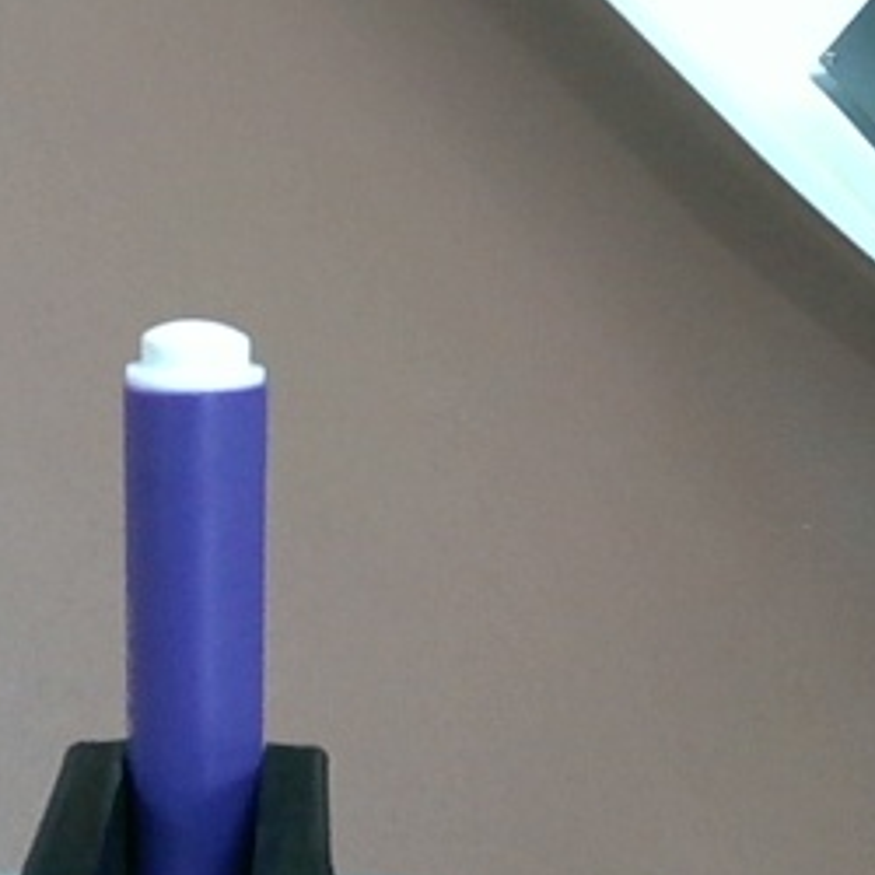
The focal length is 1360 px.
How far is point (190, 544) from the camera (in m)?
0.145
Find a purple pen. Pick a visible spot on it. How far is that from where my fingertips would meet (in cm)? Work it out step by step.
Where the fingertips would meet: pixel (191, 832), depth: about 16.4 cm
Purple pen: pixel (197, 701), depth: about 14.6 cm
Ahead = object depth - fingertip depth = 14.6 - 16.4 = -1.8 cm
Right of the fingertips: about 0.2 cm
Down from the fingertips: about -2.1 cm
Distance = sqrt(ahead^2 + right^2 + down^2) = sqrt((-1.8)^2 + 0.2^2 + (-2.1)^2) = 2.8 cm
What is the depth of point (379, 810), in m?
0.318
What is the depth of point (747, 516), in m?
0.407
